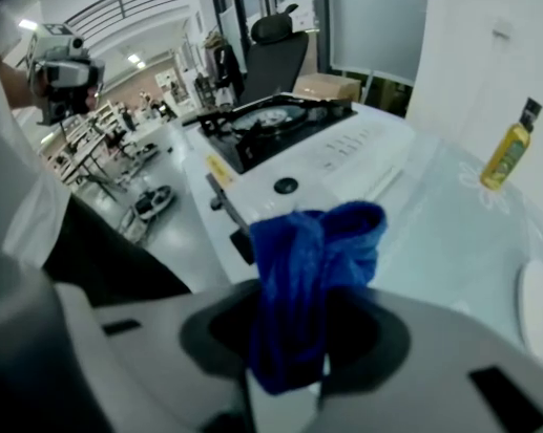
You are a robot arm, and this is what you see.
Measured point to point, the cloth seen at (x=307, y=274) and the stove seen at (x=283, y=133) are 17 cm apart.
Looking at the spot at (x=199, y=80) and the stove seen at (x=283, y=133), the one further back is the spot at (x=199, y=80).
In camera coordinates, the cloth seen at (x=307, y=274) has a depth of 8 cm.
